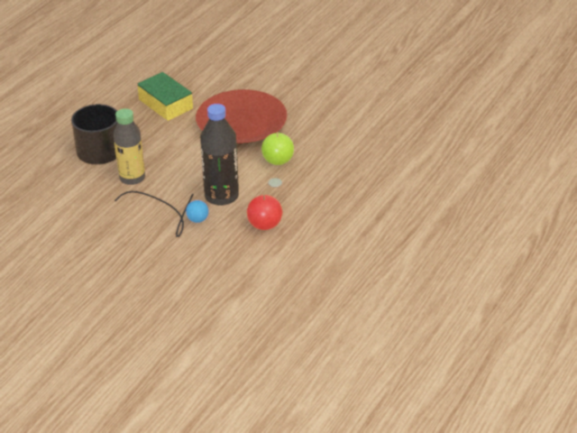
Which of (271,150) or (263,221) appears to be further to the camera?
(271,150)

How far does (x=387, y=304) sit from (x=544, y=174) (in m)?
0.458

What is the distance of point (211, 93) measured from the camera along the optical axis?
238.7 centimetres

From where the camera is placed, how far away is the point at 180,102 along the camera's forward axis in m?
2.312

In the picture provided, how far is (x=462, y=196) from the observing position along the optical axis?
6.985 feet

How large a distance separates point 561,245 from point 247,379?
0.609 m

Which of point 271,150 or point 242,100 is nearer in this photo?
point 271,150

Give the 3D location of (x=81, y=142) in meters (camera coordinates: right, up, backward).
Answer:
(-0.384, 0.136, -2.188)

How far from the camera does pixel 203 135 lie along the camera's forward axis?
6.697ft

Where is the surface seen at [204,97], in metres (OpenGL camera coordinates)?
(-0.170, 0.239, -2.375)

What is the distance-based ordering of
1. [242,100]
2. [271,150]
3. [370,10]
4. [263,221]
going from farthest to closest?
[370,10], [242,100], [271,150], [263,221]

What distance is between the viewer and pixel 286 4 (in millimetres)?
2651

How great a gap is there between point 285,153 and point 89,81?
0.502 metres

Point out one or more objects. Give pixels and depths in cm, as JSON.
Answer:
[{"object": "mug", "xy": [95, 133], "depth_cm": 216.6}, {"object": "sponge", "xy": [165, 96], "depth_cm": 230.9}]

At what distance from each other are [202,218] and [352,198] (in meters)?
0.276

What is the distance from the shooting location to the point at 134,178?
2.156 metres

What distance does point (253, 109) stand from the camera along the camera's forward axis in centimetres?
233.4

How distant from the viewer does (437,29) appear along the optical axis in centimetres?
256.2
